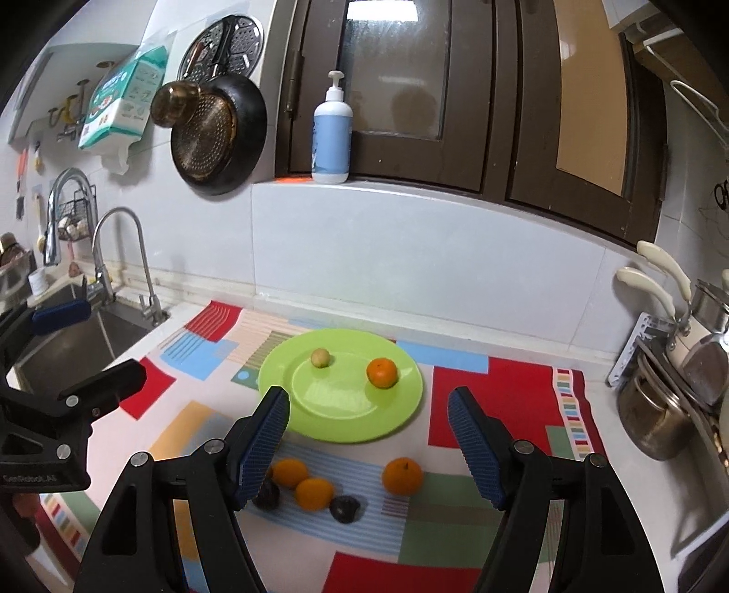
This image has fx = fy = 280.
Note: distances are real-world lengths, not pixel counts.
I'd like to know the distance between pixel [264, 193] and pixel [417, 378]. Answer: 37.3 cm
I'd like to know the distance between pixel [371, 104] and pixel [148, 180]. Answer: 50.3 cm
I'd like to know the distance between pixel [562, 390] and pixel [520, 313]. Answer: 15.5 cm
What's the camera's distance to pixel [520, 313]? Answer: 40.7 cm
What's the distance from my viewpoint to pixel [148, 180]? Answer: 43.1 cm
Depth of pixel [562, 390] from the viewer? Answer: 37.6 cm
